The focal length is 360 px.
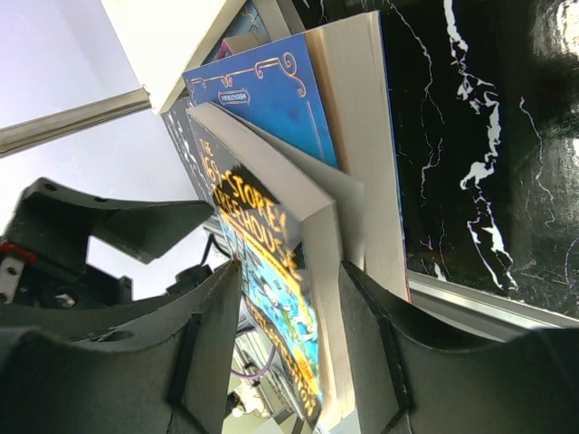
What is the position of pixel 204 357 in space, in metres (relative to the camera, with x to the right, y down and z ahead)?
(-0.022, 0.034, 0.088)

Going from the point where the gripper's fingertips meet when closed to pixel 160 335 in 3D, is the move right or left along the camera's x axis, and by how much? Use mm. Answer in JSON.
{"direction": "left", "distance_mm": 25}

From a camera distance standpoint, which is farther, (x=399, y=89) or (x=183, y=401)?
(x=399, y=89)

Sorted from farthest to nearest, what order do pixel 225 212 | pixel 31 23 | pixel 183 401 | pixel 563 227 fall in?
pixel 31 23 > pixel 225 212 > pixel 563 227 > pixel 183 401

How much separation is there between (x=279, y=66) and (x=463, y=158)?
107mm

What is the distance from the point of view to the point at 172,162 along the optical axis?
816 mm

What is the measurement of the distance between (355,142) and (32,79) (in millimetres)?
787

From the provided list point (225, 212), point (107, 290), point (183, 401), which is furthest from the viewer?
point (107, 290)

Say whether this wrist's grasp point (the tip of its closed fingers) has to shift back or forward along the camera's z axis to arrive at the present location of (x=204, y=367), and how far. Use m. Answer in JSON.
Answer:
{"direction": "back", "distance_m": 0.060}

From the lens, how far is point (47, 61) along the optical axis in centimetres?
68.3

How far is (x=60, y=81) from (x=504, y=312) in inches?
32.79

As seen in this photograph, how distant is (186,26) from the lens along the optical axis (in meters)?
0.237

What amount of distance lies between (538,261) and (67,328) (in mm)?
233

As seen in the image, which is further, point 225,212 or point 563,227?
point 225,212

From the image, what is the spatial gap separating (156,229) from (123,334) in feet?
0.704

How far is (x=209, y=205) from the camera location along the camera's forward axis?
0.280 meters

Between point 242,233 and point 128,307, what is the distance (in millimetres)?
76

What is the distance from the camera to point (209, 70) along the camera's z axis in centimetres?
19.6

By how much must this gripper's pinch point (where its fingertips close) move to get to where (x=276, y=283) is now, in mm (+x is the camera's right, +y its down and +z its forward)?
(-8, 16, 50)

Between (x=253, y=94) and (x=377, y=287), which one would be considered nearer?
(x=377, y=287)

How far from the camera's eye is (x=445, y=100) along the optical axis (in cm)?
17.7

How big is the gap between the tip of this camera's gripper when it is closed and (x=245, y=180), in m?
0.050

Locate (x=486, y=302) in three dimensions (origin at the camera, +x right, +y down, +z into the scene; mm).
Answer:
(119, 50, 216)

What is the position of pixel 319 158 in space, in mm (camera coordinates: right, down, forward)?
(11, -26, 147)

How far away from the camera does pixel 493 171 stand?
6.79 inches

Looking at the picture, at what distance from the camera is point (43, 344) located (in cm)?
3.7

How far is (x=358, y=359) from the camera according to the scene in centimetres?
10.4
